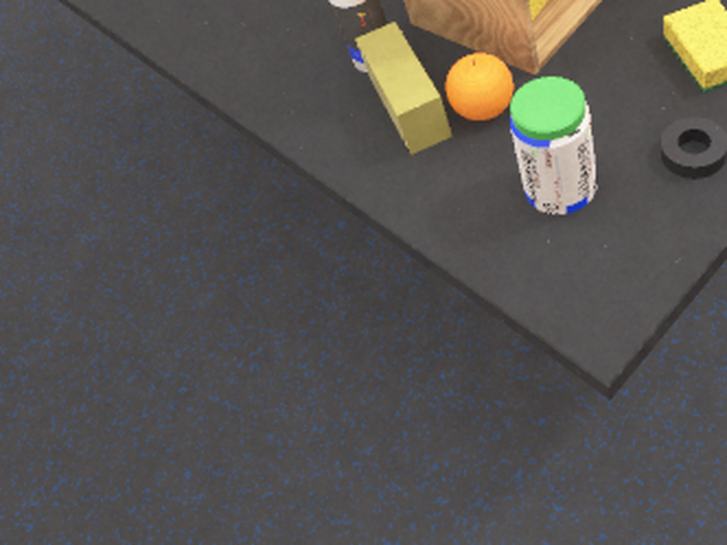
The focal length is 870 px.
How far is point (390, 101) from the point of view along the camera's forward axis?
0.89 metres

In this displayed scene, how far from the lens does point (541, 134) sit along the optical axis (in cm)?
73.9

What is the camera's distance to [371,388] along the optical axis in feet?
5.38

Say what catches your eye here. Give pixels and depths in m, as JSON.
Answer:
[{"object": "sponge", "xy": [710, 44], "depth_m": 0.856}, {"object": "block", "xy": [404, 88], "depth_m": 0.896}]

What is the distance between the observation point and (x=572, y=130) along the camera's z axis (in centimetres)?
73.9

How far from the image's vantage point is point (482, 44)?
97.0 centimetres

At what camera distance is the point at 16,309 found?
78.03 inches

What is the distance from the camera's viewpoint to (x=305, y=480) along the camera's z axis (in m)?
1.58
